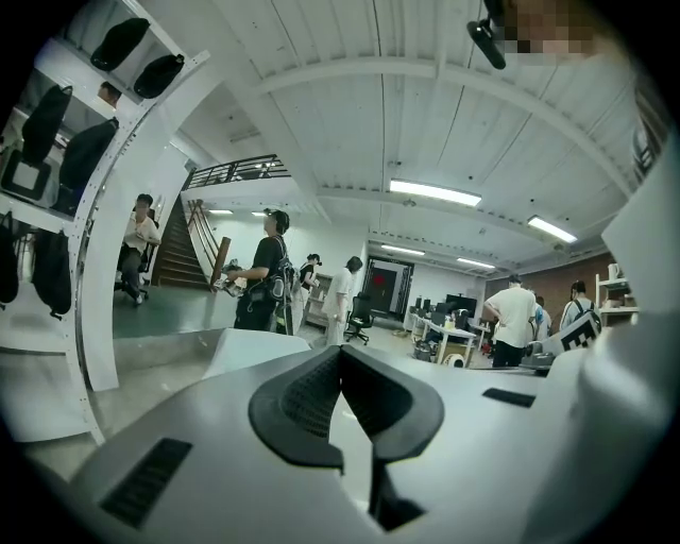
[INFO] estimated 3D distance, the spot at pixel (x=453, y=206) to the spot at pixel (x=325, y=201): 8 ft
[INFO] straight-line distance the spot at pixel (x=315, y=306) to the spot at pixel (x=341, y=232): 7 ft
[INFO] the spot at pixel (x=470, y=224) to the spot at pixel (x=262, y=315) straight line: 13 ft
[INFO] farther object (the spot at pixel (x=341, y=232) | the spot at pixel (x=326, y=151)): The spot at pixel (x=341, y=232)
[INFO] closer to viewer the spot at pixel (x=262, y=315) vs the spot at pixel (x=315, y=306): The spot at pixel (x=262, y=315)
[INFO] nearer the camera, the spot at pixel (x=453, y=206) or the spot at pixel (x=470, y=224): The spot at pixel (x=453, y=206)
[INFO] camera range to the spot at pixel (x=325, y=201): 11 ft
